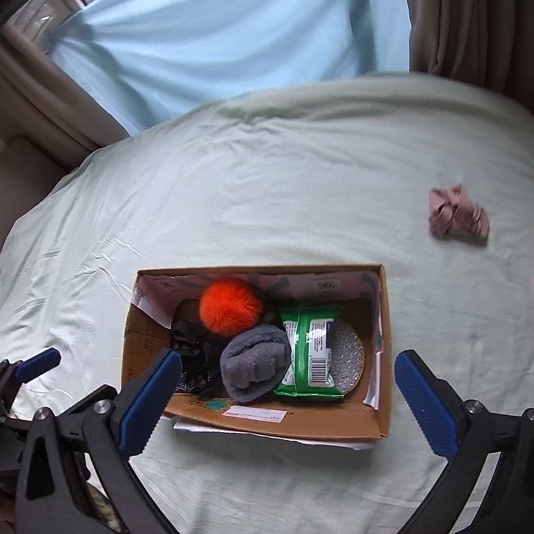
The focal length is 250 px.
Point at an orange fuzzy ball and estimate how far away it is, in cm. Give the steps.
Pixel: (229, 308)
Opposite edges: (210, 284), (245, 330)
Size in pixels = √((245 - 210)² + (330 - 284)²) = 58 px
Physical size ≈ 6.6 cm
Depth = focal length · physical size / size in pixels = 250 · 6.6 / 58 = 28.4 cm
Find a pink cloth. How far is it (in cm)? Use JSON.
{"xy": [453, 214], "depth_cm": 29.3}
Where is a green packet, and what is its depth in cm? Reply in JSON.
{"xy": [307, 325], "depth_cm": 27.5}
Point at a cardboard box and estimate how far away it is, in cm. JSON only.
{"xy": [163, 297], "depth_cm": 34.5}
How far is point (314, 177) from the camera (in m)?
0.406
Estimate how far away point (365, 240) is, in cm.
34.6
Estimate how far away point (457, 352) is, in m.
0.261
